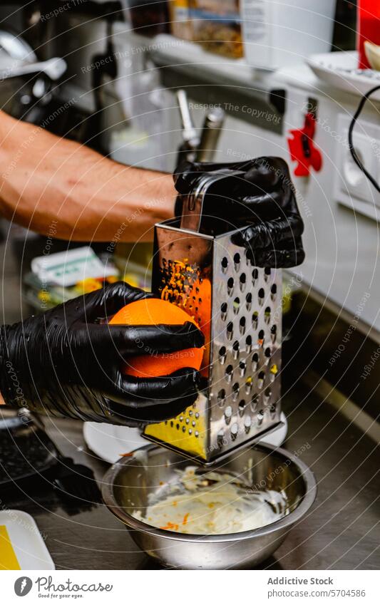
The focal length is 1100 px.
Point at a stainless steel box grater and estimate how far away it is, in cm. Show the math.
Location: (227, 333)
Edge pixels: (208, 177), (234, 449)
Apparent size = √((234 − 208)² + (449 − 177)²) = 273 px
Real size ≈ 21.2 cm
Depth = focal length × real size / apparent size = 1100 × 21.2 / 273 = 85.4 cm
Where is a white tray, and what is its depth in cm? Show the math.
Location: (132, 438)
Edge pixels: (85, 440), (286, 434)
Apparent size = √((286 − 85)² + (440 − 434)²) = 201 px
Real size ≈ 19.7 cm
Depth = focal length × real size / apparent size = 1100 × 19.7 / 201 = 107.8 cm
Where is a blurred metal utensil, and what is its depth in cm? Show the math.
Location: (187, 130)
Edge pixels: (182, 88), (190, 161)
Apparent size = √((190 − 182)² + (161 − 88)²) = 73 px
Real size ≈ 9.0 cm
Depth = focal length × real size / apparent size = 1100 × 9.0 / 73 = 135.6 cm
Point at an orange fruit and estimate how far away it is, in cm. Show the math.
Location: (154, 358)
Edge pixels: (138, 301), (172, 371)
Apparent size = √((172 − 138)² + (371 − 301)²) = 78 px
Real size ≈ 5.9 cm
Depth = focal length × real size / apparent size = 1100 × 5.9 / 78 = 83.2 cm
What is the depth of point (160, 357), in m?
0.83
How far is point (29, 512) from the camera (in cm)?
101.1
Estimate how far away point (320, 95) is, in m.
1.19
